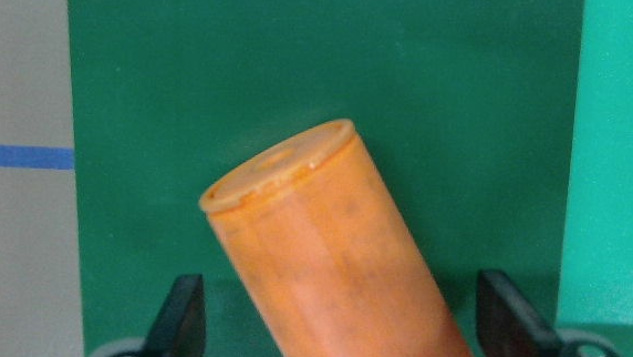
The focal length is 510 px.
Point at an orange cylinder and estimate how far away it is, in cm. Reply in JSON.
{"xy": [309, 225], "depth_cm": 12.5}
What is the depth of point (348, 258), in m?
0.122
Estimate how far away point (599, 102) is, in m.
0.215
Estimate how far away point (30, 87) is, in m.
0.225
